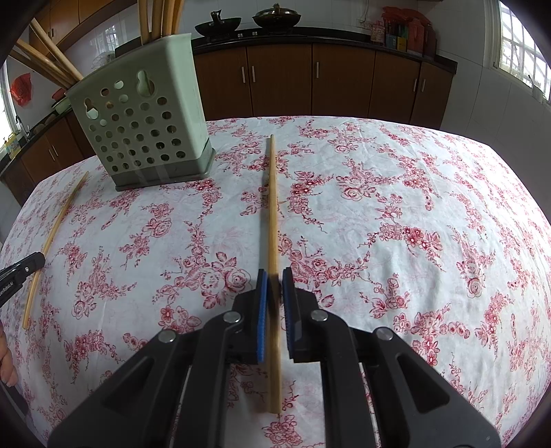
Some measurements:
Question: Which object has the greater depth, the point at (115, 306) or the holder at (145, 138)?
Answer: the holder at (145, 138)

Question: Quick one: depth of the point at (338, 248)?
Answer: approximately 14.3 cm

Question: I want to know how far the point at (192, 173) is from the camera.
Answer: approximately 19.9 cm

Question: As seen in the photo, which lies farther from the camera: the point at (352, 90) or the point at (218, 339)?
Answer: the point at (352, 90)

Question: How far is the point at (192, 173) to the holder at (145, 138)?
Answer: approximately 6.2 cm

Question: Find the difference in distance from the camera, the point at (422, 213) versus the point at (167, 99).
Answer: approximately 2.8 cm

